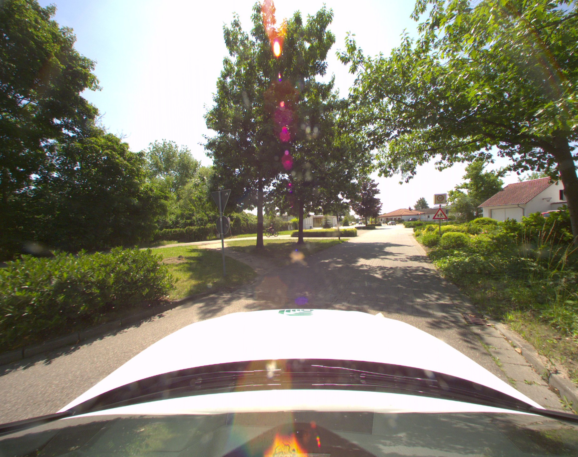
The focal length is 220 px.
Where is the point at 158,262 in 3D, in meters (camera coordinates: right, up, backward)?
(-2.82, -0.72, -4.54)

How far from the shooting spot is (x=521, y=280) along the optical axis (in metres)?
4.09

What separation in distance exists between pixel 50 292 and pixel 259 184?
1075 cm

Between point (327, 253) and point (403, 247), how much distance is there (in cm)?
481

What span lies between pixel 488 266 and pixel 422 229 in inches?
673

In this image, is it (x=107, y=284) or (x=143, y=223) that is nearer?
(x=107, y=284)

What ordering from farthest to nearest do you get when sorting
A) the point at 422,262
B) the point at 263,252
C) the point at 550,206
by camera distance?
1. the point at 550,206
2. the point at 263,252
3. the point at 422,262

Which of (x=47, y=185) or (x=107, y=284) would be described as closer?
(x=107, y=284)

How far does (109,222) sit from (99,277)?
14.2m

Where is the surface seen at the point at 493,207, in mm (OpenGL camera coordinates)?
(22692, 2220, -24527)

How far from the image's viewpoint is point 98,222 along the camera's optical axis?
1422 cm

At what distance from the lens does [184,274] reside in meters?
7.01

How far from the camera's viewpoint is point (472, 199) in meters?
29.0

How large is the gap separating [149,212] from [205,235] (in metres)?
8.76

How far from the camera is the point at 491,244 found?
8013 millimetres

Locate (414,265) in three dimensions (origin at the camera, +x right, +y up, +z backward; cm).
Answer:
(427, -132, -762)

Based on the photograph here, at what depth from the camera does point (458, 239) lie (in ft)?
34.3

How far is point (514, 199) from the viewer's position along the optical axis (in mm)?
22414

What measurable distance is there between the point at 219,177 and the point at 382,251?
9105 millimetres

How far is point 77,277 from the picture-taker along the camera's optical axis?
3.36m

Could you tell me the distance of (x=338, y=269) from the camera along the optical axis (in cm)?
733

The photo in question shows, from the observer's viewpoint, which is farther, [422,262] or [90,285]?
[422,262]

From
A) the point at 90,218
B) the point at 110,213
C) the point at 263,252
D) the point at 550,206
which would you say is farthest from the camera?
the point at 550,206
